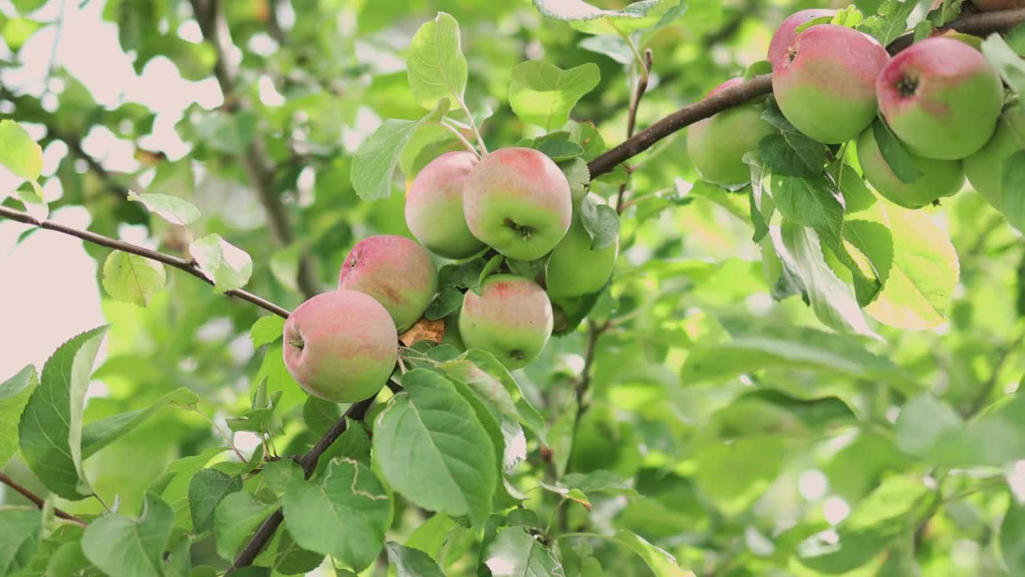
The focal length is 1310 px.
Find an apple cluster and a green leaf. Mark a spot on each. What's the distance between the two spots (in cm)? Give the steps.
Apple cluster: at (409, 273), depth ~ 77.2 cm
Green leaf: at (793, 357), depth ~ 59.8 cm
Difference in the image plane ~ 19.3 cm
Depth difference = 77.2 - 59.8 = 17.4 cm
Straight-line distance = sqrt(difference in the image plane**2 + depth difference**2) = sqrt(19.3**2 + 17.4**2) = 26.0 cm
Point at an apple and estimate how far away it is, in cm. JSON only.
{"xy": [940, 98], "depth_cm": 63.9}
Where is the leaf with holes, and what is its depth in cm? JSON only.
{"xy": [436, 449], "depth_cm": 66.3}
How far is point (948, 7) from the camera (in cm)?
69.9
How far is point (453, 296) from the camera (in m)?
0.790
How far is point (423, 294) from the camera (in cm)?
77.7
